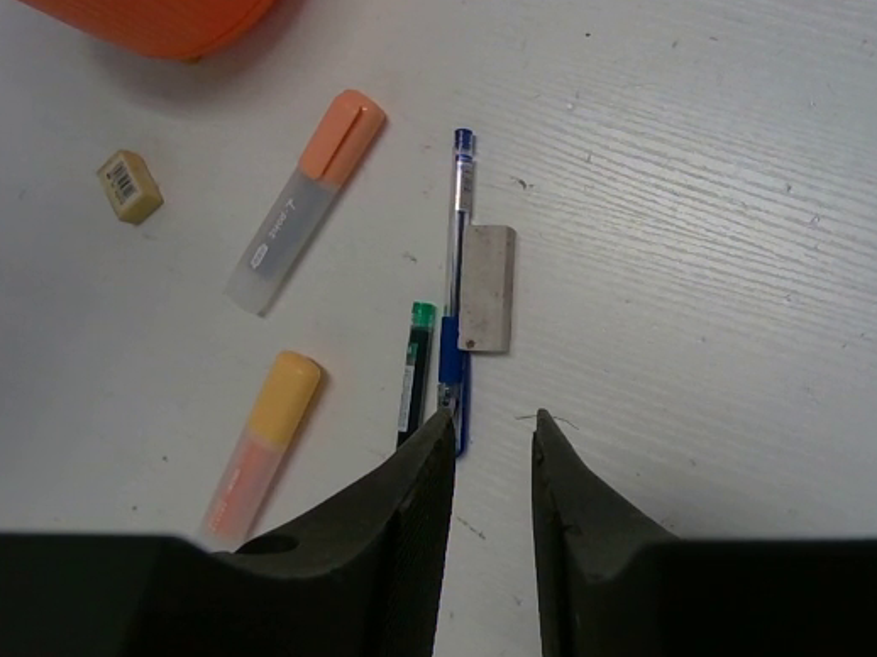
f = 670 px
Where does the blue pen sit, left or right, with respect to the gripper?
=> My answer: left.
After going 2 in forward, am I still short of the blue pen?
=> Yes.
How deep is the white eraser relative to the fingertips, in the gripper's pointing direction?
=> Approx. 5.3 in.
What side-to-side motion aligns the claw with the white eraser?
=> Probably 0.3 in left.
